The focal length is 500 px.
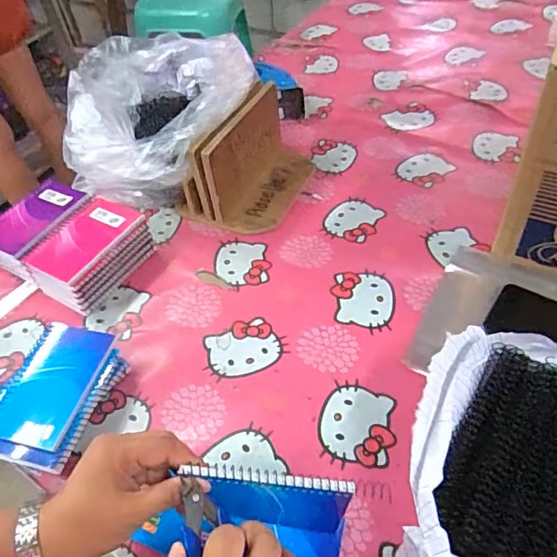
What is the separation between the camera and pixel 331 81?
0.94 metres

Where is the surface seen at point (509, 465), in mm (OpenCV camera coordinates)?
(173, 140, 374)

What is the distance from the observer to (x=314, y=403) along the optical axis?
512 millimetres

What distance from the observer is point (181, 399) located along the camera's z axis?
530 millimetres

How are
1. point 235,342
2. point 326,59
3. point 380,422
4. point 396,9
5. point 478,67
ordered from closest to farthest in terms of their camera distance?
point 380,422 → point 235,342 → point 478,67 → point 326,59 → point 396,9

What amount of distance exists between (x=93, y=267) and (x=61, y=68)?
159.4cm

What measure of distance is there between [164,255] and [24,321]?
0.622ft

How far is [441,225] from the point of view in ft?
2.17

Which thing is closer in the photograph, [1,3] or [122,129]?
[122,129]

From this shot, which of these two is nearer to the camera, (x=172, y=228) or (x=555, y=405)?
(x=555, y=405)

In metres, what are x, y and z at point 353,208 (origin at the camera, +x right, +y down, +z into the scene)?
(0.106, -0.099, 0.703)

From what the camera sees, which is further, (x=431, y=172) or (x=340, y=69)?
(x=340, y=69)

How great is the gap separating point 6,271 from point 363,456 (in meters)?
0.53

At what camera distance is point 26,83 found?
4.809 feet

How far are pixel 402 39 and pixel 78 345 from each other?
0.88 meters

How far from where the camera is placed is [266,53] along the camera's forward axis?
3.351ft

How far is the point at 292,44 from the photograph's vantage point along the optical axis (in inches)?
40.53

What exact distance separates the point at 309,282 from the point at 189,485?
0.31 meters

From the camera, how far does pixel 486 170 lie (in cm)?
72.0

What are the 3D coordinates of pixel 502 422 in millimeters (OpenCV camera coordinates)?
(178, 115, 396)

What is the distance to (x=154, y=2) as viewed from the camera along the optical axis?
1.61 m

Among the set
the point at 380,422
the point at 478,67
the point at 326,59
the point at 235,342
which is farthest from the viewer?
the point at 326,59

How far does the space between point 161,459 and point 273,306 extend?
0.27 meters
